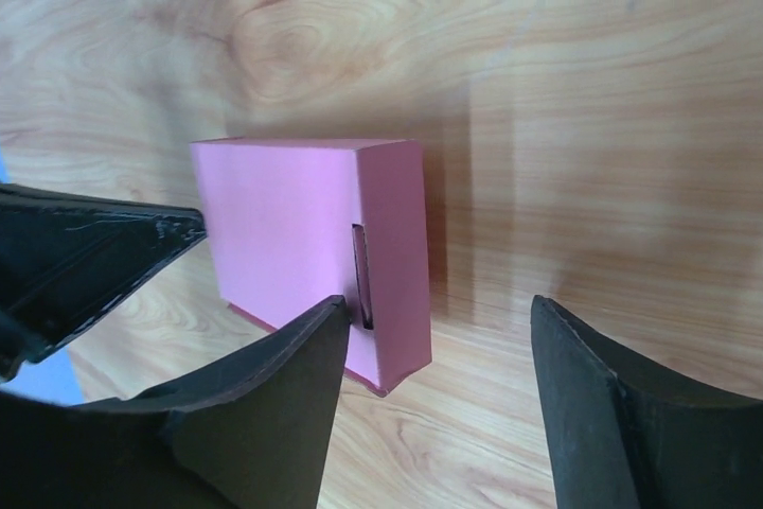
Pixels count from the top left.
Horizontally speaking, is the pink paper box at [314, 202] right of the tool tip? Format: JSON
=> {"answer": false}
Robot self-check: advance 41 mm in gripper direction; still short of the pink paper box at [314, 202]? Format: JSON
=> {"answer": false}
